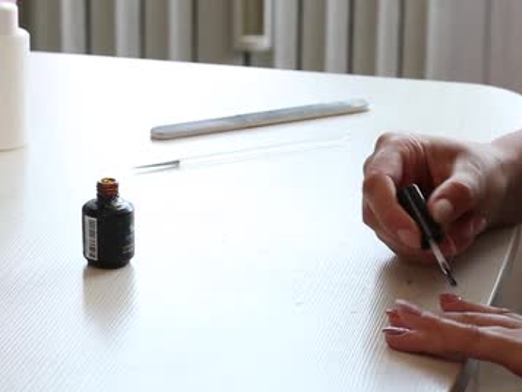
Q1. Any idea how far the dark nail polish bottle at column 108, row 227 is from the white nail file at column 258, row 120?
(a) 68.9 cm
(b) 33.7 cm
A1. (b)

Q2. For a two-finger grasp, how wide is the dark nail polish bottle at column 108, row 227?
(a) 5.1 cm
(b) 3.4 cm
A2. (b)

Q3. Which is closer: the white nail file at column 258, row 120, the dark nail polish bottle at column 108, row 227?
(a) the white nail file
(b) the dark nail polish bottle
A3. (b)

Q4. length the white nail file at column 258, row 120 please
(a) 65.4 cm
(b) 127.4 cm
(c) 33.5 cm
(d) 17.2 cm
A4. (d)

